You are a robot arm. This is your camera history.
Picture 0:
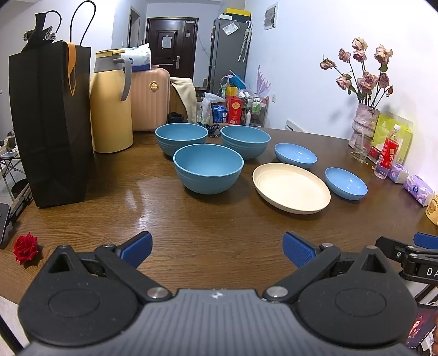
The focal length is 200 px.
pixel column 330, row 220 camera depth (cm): 39.6
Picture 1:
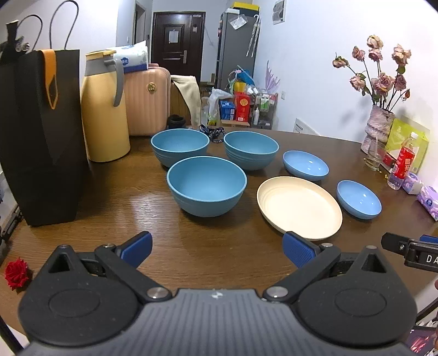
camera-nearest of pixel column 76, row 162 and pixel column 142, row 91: pixel column 76, row 162
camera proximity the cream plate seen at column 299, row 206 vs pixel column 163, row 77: cream plate seen at column 299, row 206
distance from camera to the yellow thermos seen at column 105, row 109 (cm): 43.7
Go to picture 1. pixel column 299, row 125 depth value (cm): 162.5
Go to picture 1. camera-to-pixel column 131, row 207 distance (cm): 38.4
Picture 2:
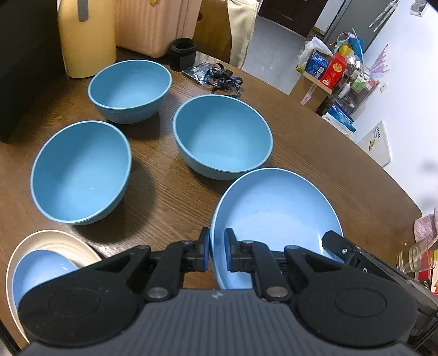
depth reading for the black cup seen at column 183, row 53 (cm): 39.5
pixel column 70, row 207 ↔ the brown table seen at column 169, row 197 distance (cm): 15.2
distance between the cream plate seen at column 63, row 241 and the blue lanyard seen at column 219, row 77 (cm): 44.8
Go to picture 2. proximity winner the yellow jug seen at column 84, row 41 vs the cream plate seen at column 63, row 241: cream plate
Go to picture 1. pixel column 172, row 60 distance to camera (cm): 405.6
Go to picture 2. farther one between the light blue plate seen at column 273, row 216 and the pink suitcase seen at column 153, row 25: pink suitcase
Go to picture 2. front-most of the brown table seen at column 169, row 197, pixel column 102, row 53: brown table seen at column 169, row 197
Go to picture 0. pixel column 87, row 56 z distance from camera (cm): 35.6
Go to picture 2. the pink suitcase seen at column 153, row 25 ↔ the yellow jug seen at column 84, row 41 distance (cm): 16.1
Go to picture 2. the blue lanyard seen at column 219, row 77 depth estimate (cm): 43.3
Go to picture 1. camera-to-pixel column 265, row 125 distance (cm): 228.4
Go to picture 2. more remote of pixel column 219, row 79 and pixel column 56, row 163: pixel column 219, row 79
